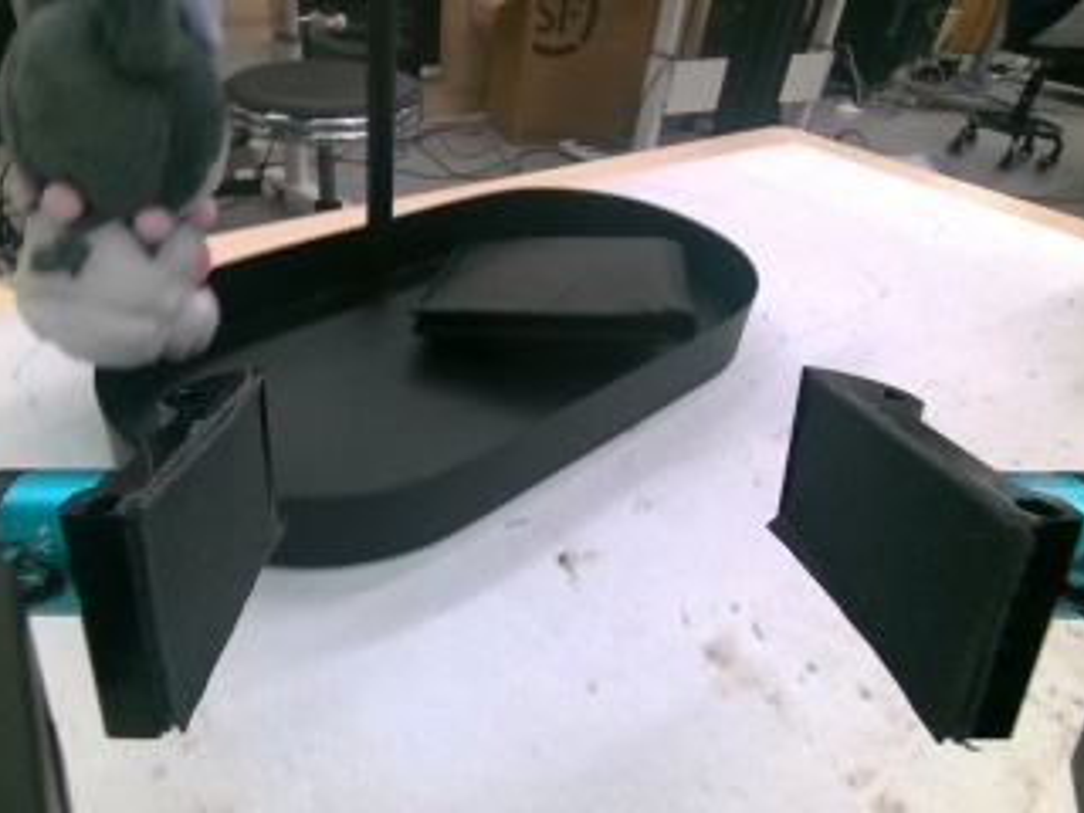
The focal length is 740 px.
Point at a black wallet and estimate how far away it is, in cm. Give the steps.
Pixel: (530, 286)
Endpoints: (428, 289), (689, 289)
Size in the image = 689 - 428 = 261 px
True size ≈ 11.0 cm
Distance = focal length × true size / size in the image = 740 × 11.0 / 261 = 31.2 cm
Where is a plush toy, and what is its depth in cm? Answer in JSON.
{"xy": [96, 269], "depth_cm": 22.3}
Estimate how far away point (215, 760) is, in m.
0.173
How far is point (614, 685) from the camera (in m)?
0.196
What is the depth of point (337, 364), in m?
0.307
